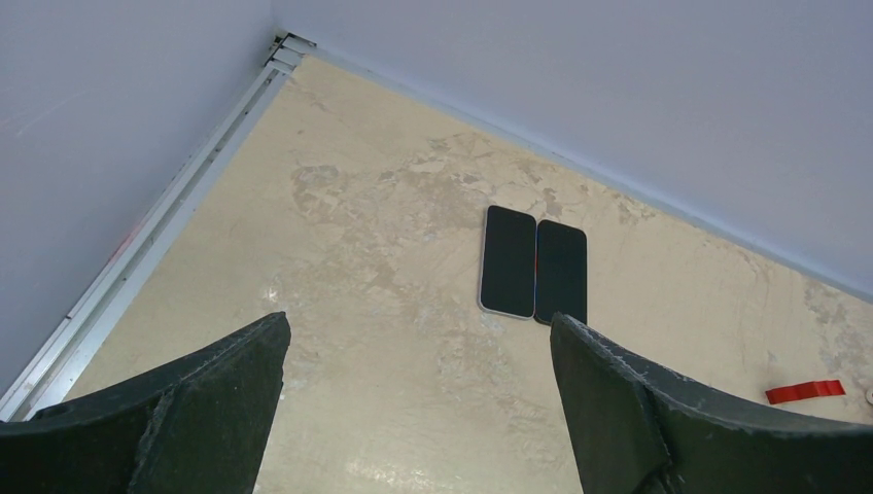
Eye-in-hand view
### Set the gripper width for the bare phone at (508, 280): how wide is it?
That'd be about 7.1 centimeters.

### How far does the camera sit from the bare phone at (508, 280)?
Close to 53.7 centimeters.

